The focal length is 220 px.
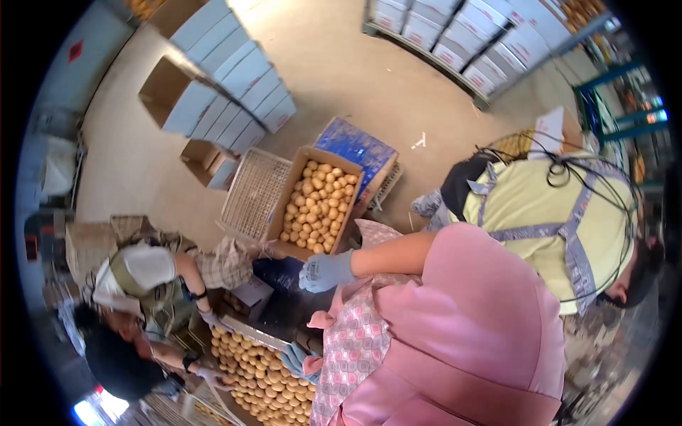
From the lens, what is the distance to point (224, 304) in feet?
3.324

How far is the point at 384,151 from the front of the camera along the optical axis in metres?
1.061

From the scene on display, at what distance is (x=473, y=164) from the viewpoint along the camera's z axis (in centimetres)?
60.6

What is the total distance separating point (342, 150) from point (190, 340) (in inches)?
61.93

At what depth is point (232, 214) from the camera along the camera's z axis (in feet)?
3.861

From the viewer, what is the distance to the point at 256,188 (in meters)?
1.171

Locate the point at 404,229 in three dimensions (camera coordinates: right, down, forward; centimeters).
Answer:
(39.0, 8.4, 148.0)

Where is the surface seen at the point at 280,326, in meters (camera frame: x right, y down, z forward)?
(-0.361, 0.585, 1.017)

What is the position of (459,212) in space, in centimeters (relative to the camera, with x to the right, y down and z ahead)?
(35.2, -1.4, 62.7)

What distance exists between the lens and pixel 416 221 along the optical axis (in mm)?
1418

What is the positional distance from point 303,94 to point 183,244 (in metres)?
1.239

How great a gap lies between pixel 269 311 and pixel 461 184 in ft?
3.477

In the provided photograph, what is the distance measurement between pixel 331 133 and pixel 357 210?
411mm

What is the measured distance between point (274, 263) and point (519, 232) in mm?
1039

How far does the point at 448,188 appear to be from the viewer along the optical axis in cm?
67.4

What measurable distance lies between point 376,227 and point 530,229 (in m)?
0.518

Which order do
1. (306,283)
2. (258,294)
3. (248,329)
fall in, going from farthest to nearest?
(258,294) > (248,329) > (306,283)

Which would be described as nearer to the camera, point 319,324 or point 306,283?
point 319,324

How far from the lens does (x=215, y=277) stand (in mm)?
613

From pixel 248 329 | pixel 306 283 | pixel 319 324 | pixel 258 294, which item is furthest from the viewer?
pixel 258 294

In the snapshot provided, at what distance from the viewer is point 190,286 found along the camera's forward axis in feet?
1.903

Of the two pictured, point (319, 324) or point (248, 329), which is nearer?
point (319, 324)
